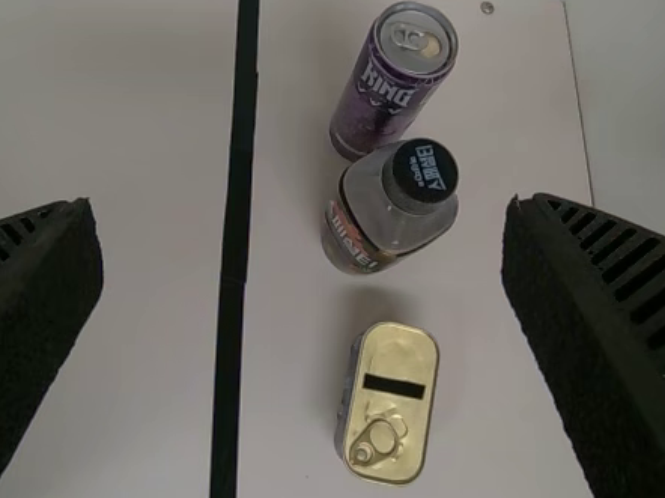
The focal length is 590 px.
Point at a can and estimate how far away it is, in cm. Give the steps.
Location: (408, 54)
Opposite edges: (355, 65), (426, 101)
Apparent size = √((426 − 355)² + (101 − 65)²) = 80 px
Real size ≈ 5.3 cm
Depth = focal length × real size ÷ apparent size = 590 × 5.3 ÷ 80 = 39.1 cm
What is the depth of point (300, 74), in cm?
51.3
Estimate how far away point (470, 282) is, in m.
0.482
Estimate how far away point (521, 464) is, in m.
0.443
